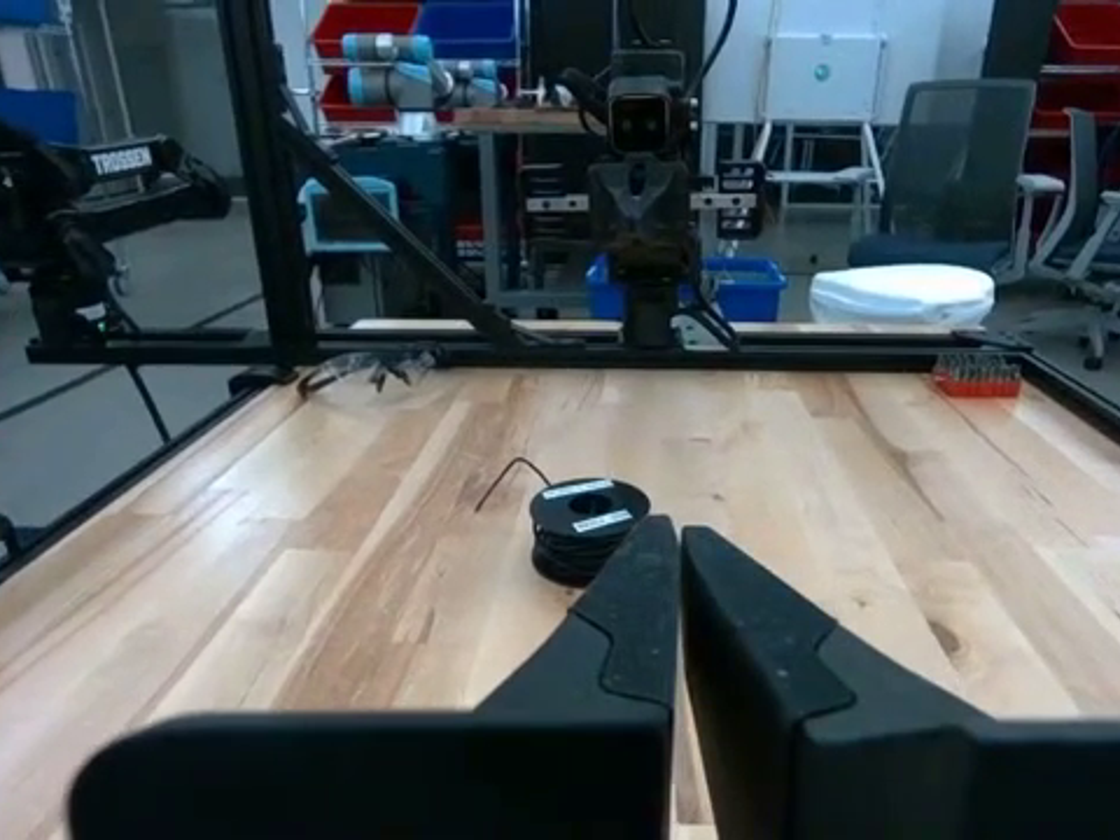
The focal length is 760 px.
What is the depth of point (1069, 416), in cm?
63.1
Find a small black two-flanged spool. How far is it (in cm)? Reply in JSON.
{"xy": [591, 512], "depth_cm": 42.9}
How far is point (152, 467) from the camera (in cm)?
54.5
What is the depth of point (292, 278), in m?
0.736
